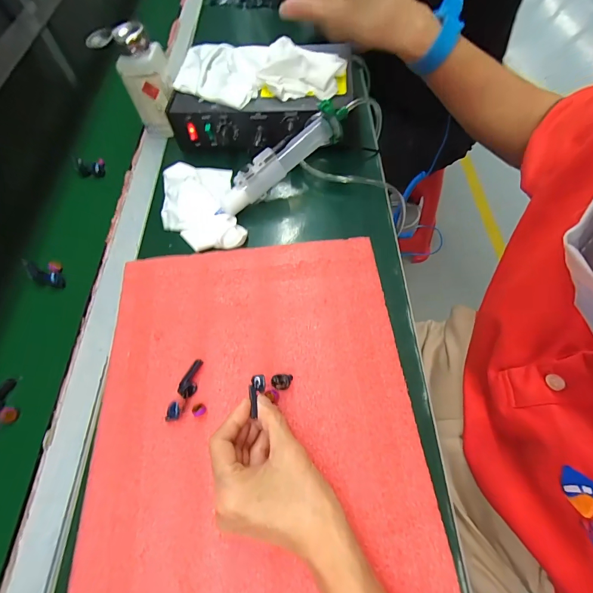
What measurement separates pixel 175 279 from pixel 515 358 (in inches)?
12.56

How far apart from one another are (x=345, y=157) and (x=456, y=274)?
32.44 inches

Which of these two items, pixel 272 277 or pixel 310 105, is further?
pixel 310 105

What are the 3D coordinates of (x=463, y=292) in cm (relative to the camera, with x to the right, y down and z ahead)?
(55.3, -1.5, 114.8)

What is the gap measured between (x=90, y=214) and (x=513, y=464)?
1.683 metres

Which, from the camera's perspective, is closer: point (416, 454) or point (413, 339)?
point (416, 454)

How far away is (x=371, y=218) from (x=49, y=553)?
1.404ft

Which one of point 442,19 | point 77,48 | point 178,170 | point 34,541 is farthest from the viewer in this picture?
point 77,48

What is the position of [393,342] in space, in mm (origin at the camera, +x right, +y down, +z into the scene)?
(89, 43, 318)

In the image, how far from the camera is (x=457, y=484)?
35.1 cm

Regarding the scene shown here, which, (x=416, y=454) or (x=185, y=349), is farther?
(x=185, y=349)

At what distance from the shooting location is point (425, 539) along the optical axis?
24.4 centimetres

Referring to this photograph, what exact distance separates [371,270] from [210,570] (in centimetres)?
28.4

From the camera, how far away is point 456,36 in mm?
304

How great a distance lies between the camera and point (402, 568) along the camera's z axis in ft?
0.777

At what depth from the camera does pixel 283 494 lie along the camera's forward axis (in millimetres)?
217

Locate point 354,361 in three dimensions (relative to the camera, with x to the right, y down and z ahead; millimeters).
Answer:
(52, 59, 313)

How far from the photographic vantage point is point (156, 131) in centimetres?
48.3

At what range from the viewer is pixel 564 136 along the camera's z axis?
0.282 meters

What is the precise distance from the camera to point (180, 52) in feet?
2.152

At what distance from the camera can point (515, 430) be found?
262mm

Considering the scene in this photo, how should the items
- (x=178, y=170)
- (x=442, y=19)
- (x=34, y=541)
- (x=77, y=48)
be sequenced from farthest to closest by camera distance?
(x=77, y=48) > (x=178, y=170) > (x=442, y=19) > (x=34, y=541)

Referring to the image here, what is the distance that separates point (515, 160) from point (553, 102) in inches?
2.32
